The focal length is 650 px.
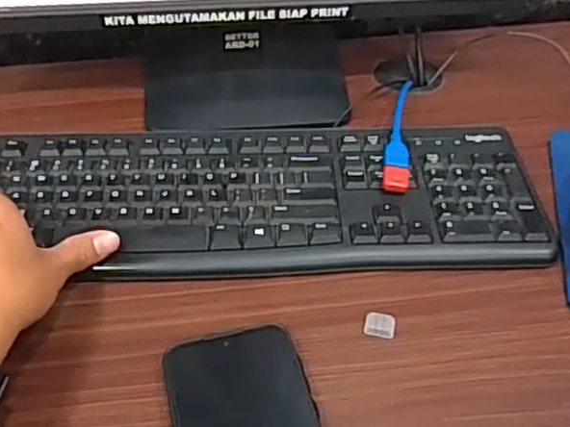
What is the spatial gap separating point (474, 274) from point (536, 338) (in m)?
0.06

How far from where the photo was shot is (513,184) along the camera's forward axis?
1.642 feet

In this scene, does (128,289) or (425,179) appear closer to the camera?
(128,289)

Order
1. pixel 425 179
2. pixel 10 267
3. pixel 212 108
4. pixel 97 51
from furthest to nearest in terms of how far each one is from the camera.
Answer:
pixel 97 51 → pixel 212 108 → pixel 425 179 → pixel 10 267

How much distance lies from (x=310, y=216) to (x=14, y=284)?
8.28 inches

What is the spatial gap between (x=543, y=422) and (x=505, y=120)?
0.31 m

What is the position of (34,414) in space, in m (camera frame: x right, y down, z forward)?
(-0.148, 0.119, 0.378)

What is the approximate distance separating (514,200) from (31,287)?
34.1cm

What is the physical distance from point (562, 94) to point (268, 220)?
0.32 metres

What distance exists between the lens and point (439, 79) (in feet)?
2.12

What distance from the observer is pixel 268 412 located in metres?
0.37

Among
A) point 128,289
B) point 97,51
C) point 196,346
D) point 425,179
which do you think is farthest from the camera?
point 97,51

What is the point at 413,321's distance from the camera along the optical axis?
427 mm

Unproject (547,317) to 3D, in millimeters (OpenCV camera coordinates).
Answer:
(173, 69, 437)

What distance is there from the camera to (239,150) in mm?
530

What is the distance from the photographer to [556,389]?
0.40 meters

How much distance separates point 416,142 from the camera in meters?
0.54

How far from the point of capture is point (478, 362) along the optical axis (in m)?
0.41

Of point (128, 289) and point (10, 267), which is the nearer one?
point (10, 267)

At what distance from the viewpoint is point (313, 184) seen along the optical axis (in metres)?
0.50

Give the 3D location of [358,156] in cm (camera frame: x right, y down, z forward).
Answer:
(5.9, -4.6, 52.3)

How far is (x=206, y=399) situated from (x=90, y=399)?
0.07 m

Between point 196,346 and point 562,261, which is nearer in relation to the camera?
point 196,346
